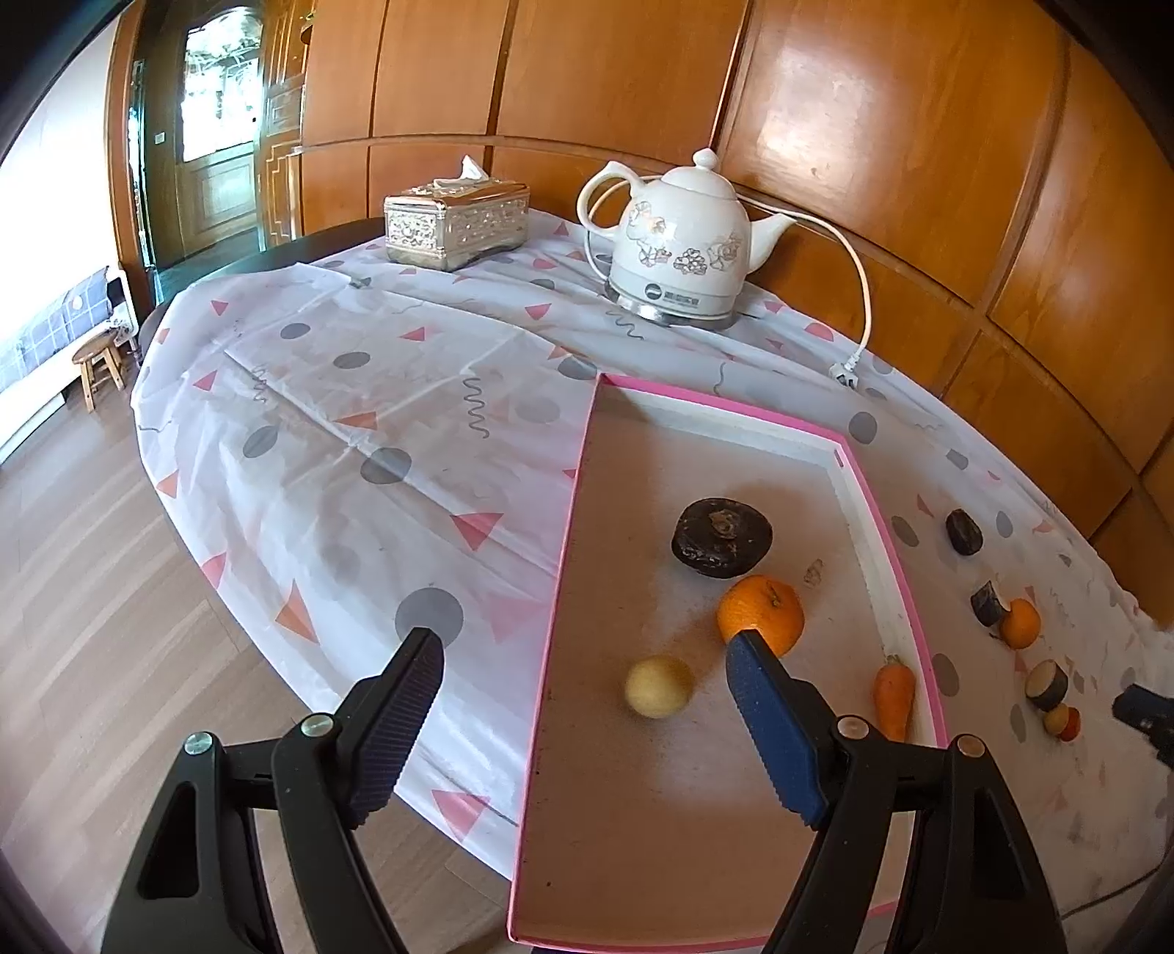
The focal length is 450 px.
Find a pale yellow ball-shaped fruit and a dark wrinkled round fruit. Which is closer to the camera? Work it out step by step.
Pale yellow ball-shaped fruit: pixel (660, 685), depth: about 15.3 cm
Dark wrinkled round fruit: pixel (722, 536), depth: about 20.5 cm
Compare the depths: 15.3 < 20.5
Closer: pale yellow ball-shaped fruit
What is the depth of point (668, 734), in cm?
16.3
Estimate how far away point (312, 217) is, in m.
0.885
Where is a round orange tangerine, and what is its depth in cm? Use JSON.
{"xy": [760, 613], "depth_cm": 17.1}
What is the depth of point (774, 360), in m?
0.382
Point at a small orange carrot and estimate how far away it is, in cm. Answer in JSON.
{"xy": [894, 696], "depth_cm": 16.5}
